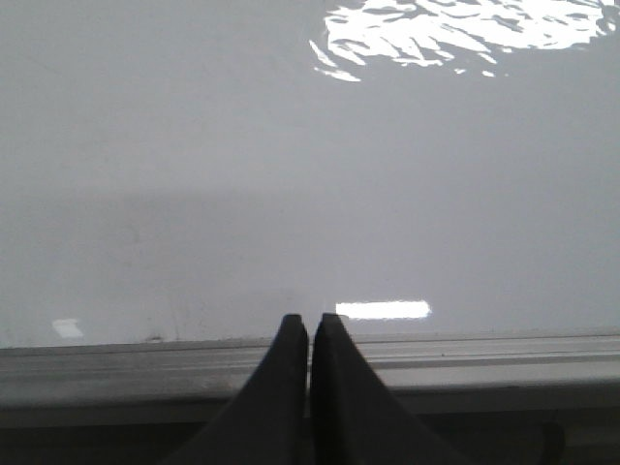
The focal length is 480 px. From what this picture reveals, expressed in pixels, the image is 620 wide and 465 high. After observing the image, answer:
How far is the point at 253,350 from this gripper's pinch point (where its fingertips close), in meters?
0.06

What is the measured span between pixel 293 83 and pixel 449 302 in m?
0.10

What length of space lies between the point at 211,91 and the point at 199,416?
11.8 cm

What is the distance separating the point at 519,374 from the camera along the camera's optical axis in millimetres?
165

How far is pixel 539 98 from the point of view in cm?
18.5

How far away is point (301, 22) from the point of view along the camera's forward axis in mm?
190

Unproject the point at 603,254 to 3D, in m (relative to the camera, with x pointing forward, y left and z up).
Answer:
(0.179, -0.108, -0.015)

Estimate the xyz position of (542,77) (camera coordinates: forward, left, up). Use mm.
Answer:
(186, -90, 53)

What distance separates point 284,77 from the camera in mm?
188

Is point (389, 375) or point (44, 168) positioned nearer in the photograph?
point (389, 375)

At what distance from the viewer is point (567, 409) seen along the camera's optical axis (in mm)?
173

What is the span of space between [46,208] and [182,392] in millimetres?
86

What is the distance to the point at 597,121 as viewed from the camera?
0.604 ft

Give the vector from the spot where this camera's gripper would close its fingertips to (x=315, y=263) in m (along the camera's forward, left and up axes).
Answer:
(0.063, -0.002, 0.014)

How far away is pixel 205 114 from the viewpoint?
0.612 ft

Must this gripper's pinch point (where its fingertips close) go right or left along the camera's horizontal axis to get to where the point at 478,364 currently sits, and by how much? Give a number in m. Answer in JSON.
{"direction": "right", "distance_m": 0.059}

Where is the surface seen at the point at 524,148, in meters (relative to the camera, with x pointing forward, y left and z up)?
(0.183, -0.081, 0.025)

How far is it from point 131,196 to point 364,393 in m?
0.13

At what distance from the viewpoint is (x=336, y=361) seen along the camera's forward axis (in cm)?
8.9

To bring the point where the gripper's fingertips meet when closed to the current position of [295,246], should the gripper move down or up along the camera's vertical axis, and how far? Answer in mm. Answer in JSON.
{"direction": "up", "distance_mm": 21}

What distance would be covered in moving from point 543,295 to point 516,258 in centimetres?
1.7

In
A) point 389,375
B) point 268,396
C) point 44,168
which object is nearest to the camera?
point 268,396

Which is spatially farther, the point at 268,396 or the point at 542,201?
the point at 542,201

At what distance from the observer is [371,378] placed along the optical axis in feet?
0.28

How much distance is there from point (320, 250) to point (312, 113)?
53 mm

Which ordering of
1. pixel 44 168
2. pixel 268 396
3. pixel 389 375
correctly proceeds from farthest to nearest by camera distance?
1. pixel 44 168
2. pixel 389 375
3. pixel 268 396

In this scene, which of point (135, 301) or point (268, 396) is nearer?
point (268, 396)
